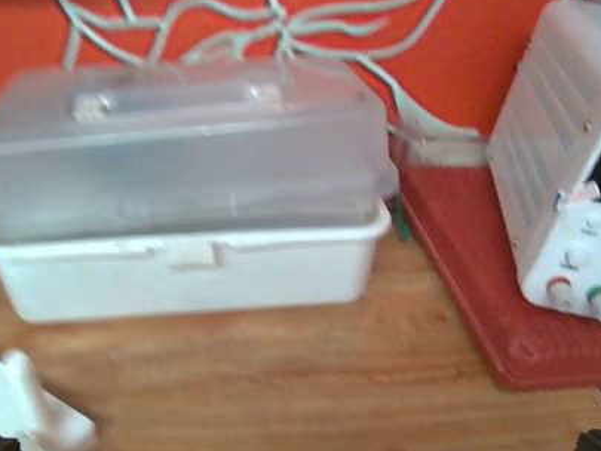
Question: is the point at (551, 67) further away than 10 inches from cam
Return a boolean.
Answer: true

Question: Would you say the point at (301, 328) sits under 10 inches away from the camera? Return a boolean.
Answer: false

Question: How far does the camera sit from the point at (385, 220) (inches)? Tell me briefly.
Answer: 15.3 inches or so.

